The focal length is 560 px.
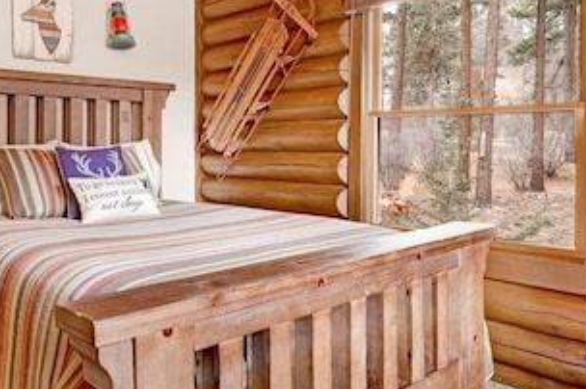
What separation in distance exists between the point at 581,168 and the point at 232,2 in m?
2.49

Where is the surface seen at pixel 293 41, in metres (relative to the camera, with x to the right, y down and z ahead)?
(-0.01, -0.97, 3.55)

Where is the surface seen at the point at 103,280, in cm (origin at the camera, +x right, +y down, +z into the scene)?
(-51, 23, 145)

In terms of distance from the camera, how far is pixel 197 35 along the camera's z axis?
13.9 ft

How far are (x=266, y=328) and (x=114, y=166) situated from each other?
1860 millimetres

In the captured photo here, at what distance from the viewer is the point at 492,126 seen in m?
2.91

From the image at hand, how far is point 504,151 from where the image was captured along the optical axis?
9.44 ft

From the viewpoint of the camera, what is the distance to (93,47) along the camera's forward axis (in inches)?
141

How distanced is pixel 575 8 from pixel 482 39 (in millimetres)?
412

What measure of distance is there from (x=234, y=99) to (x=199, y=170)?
0.73m

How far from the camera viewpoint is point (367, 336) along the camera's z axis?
1941mm

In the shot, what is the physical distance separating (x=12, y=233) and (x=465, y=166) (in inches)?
85.5

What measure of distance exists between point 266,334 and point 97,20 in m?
2.91

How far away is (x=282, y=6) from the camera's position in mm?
3445

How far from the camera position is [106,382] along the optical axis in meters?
1.08

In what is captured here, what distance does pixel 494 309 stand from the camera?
289cm

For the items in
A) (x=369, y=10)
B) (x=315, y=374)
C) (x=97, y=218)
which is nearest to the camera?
(x=315, y=374)

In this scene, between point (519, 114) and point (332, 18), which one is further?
point (332, 18)

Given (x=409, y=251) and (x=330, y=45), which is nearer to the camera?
(x=409, y=251)

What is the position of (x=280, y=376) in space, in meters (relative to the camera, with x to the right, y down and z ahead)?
(-0.04, 0.45, 1.46)

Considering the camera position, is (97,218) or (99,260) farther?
(97,218)

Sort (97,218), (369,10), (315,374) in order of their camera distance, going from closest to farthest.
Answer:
(315,374) → (97,218) → (369,10)

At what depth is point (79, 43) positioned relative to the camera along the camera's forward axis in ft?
11.5
